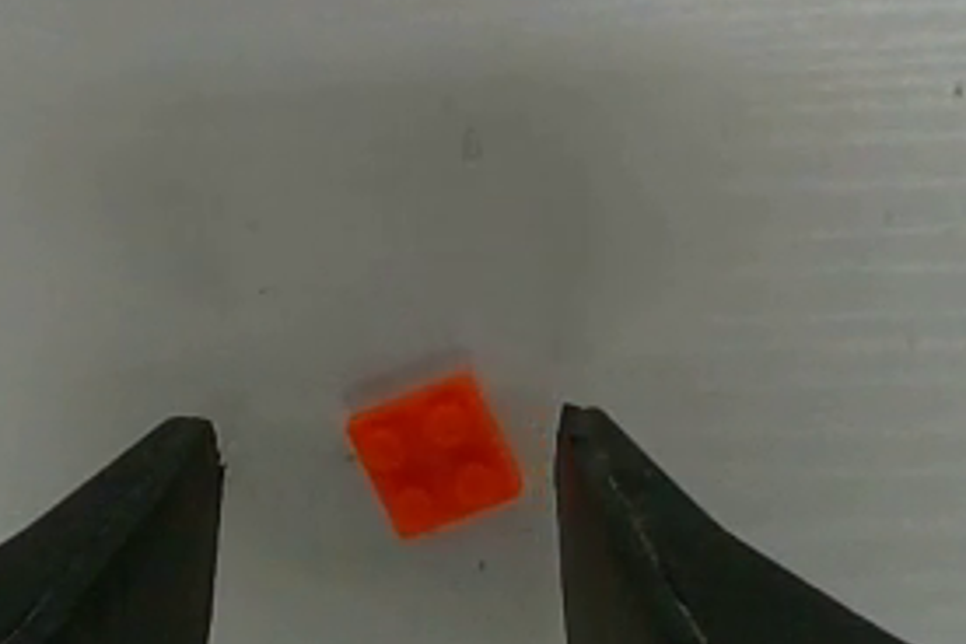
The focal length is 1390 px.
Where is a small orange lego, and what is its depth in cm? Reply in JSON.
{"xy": [432, 446], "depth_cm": 16.3}
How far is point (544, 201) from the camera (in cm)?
15.5
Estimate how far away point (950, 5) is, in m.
0.144
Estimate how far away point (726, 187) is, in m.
0.152
